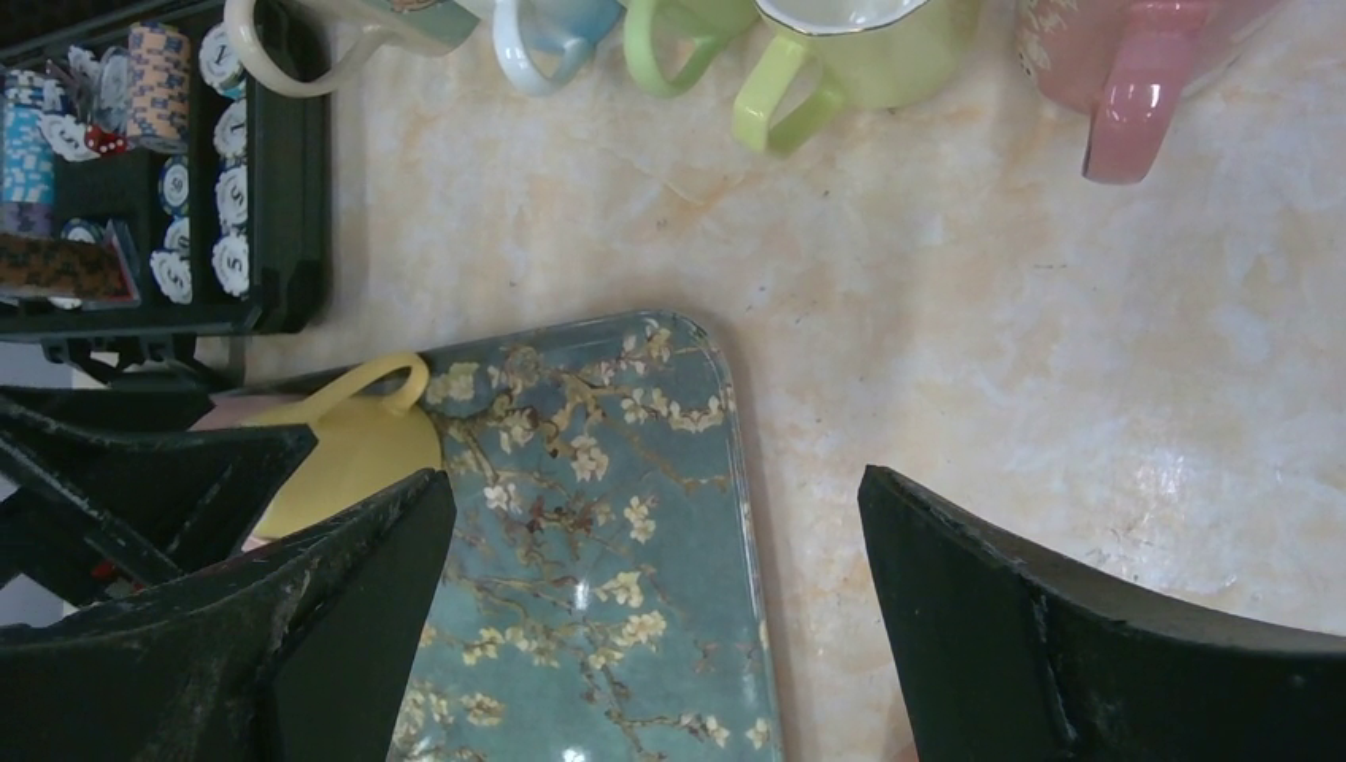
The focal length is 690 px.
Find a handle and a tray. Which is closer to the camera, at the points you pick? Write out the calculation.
Handle: pixel (1161, 38), depth ≈ 18.5 cm
Tray: pixel (596, 654), depth ≈ 38.5 cm
Comparison: 18.5 < 38.5
Closer: handle
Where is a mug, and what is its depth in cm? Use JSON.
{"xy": [889, 46], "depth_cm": 23.1}
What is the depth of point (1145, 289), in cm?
28.2
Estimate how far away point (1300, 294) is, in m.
0.26
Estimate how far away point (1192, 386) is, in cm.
27.6
